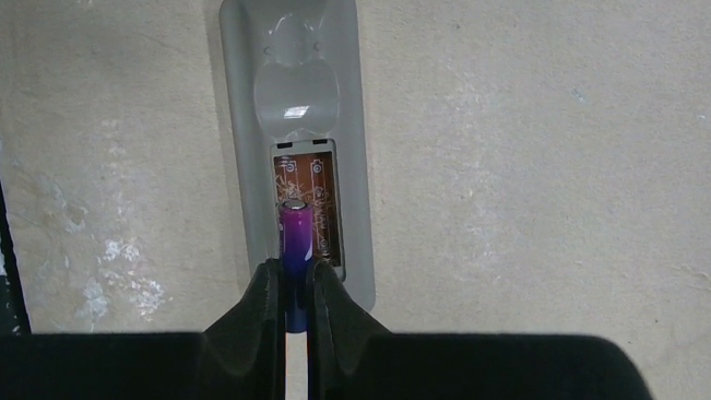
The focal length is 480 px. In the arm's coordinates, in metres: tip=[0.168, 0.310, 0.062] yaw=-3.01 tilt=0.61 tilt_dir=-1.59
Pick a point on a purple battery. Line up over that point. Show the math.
Purple battery: at (294, 209)
Where the gripper would land: (291, 226)
Error right in the picture ≈ -0.002 m
Error up in the picture ≈ 0.016 m
Picture right, in the arm's axes = (cos(yaw), sin(yaw)) = (cos(-3.01), sin(-3.01)) = (-0.991, -0.131)
Picture up, in the arm's axes = (-sin(yaw), cos(yaw)) = (0.131, -0.991)
Move = error right * picture right + error up * picture up = -0.002 * (-0.991, -0.131) + 0.016 * (0.131, -0.991) = (0.004, -0.016) m
New position = tip + move = (0.168, 0.310) + (0.004, -0.016) = (0.172, 0.294) m
Distance to move = sqrt(0.004^2 + (-0.016)^2) = 0.016 m
Lined up before the move (within 0.02 m)? 0.016 < 0.02, so yes
